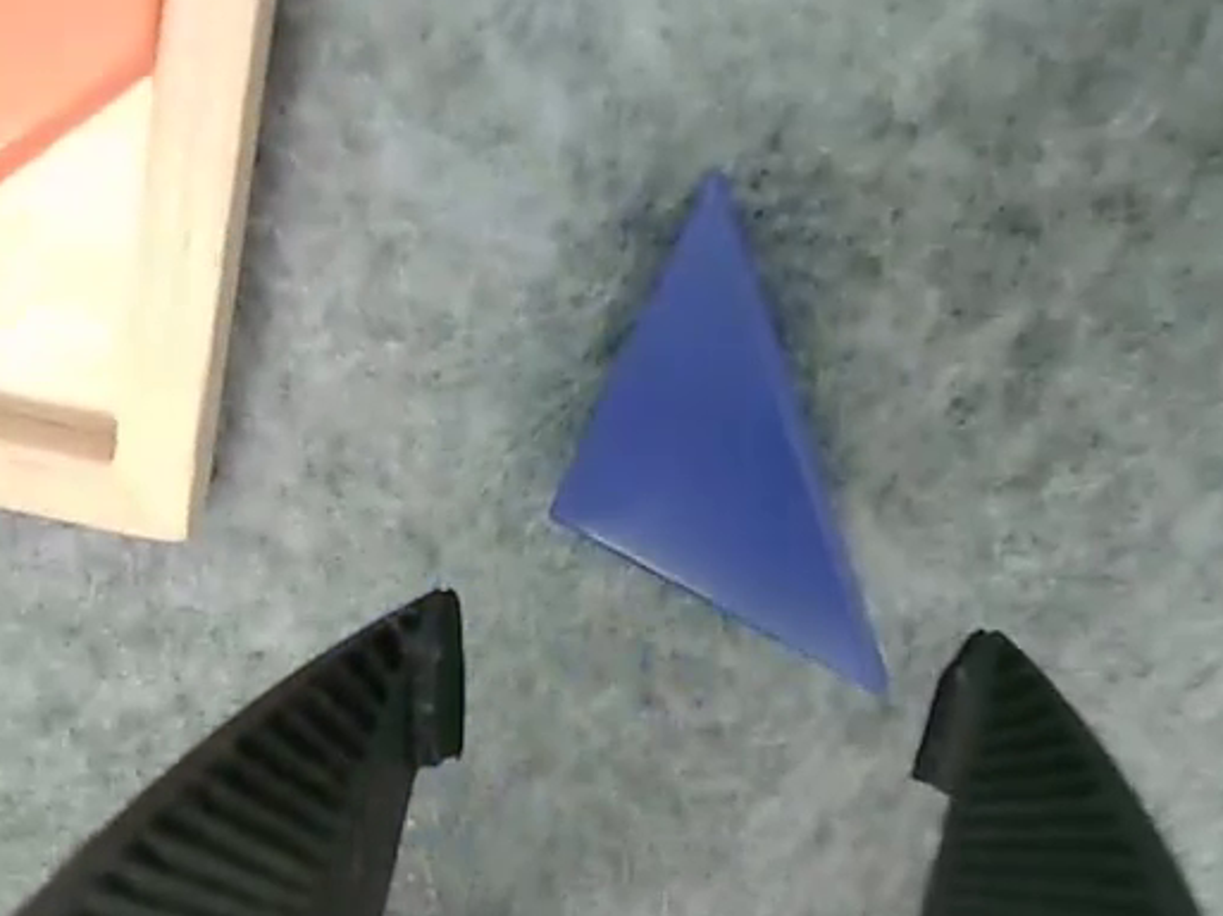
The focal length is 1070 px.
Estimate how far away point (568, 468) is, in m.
0.134
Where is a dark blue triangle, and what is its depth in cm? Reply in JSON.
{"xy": [718, 447], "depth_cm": 13.0}
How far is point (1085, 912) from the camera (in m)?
0.082
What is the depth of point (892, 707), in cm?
16.2
